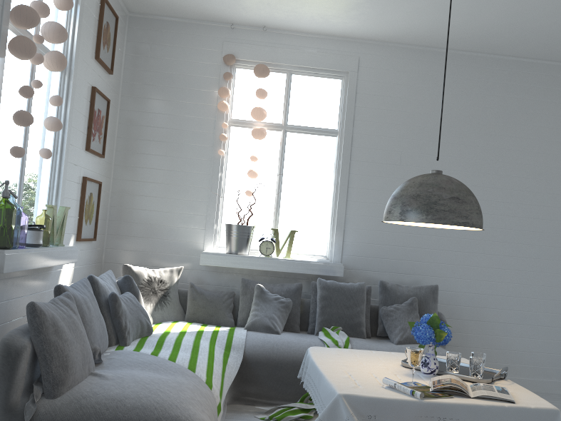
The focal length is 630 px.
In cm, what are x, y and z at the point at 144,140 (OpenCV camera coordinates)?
(-144, -74, 682)

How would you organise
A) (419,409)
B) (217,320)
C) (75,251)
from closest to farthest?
(419,409), (75,251), (217,320)

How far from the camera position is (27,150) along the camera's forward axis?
4580 millimetres

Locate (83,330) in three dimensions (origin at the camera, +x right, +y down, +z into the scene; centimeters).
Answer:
(-115, 70, 377)

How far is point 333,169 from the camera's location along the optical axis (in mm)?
6933

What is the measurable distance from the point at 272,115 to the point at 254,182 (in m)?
0.75

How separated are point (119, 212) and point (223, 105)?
1.57 m

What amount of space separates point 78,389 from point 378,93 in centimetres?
468

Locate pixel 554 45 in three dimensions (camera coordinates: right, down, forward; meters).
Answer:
(2.85, -1.71, 6.45)

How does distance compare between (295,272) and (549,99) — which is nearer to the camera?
(295,272)

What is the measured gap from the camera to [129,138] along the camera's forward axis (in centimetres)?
682

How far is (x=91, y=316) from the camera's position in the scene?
4249 millimetres

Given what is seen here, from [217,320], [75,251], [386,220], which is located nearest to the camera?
[386,220]

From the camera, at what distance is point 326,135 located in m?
6.94

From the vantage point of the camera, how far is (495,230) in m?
6.90

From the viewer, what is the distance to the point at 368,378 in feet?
11.3

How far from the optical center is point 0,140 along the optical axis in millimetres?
4109

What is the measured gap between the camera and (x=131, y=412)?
129 inches

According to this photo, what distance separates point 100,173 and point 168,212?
2.71ft

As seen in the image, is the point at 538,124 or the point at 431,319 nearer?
the point at 431,319

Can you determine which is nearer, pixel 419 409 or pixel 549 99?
pixel 419 409

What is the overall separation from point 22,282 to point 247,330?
2.15m

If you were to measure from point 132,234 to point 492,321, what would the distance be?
4.02 m
